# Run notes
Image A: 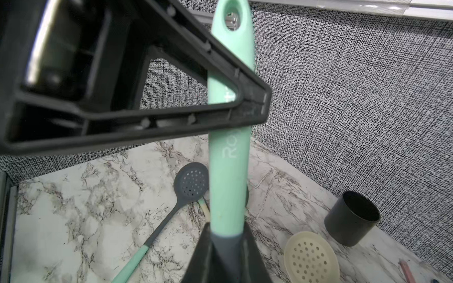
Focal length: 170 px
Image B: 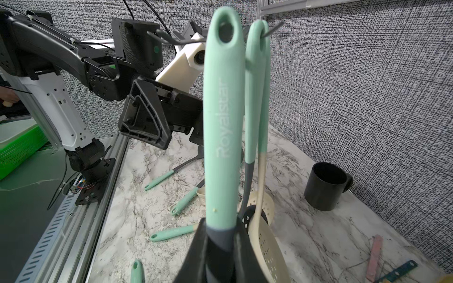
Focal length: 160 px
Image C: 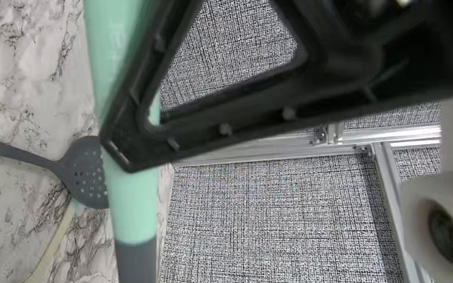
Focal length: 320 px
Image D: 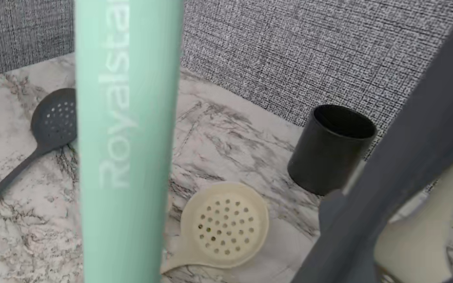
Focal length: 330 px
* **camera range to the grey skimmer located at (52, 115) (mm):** 494
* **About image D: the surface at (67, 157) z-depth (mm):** 472
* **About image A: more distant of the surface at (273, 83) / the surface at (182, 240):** surface at (273, 83)
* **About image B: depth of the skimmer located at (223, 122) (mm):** 57
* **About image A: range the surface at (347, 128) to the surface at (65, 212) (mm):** 772
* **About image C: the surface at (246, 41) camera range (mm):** 679
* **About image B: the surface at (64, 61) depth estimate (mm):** 290
